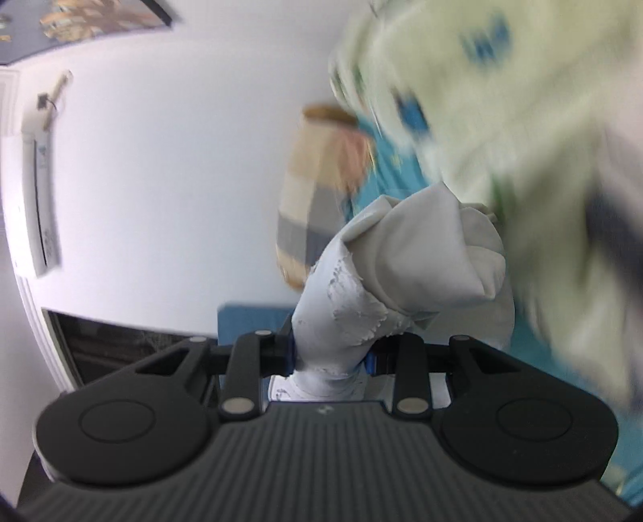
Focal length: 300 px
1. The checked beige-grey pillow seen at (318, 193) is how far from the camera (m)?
1.109 meters.
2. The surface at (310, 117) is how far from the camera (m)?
1.144 meters.
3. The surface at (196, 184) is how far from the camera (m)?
1.287 meters.
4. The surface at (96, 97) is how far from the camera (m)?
0.997 meters.
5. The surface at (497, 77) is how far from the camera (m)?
0.168 meters.
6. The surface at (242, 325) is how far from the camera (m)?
1.565 meters.
